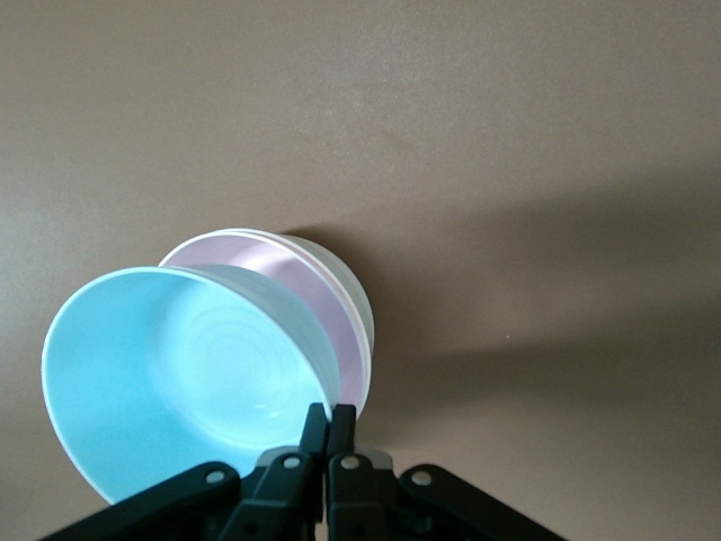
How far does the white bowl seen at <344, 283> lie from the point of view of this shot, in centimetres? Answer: 21.5 centimetres
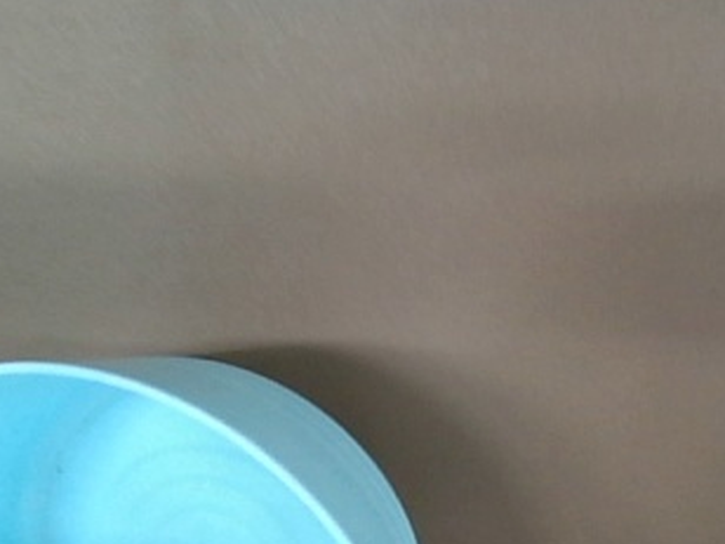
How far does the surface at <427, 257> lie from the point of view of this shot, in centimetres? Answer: 18.4 centimetres
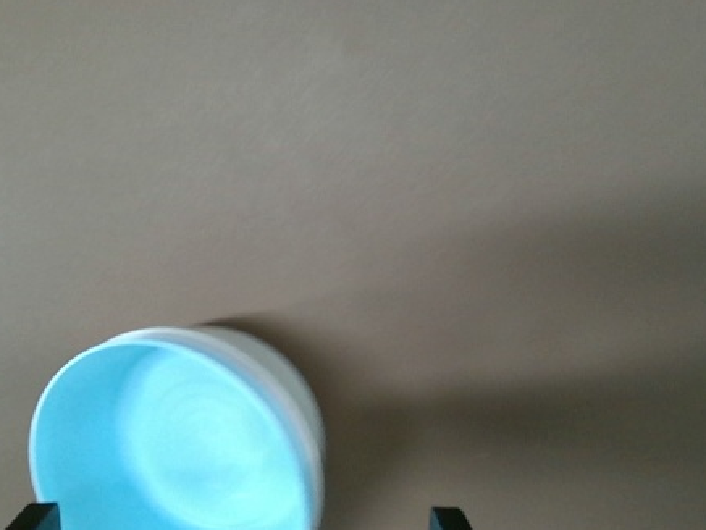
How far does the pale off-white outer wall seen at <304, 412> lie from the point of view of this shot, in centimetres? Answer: 25.3 centimetres
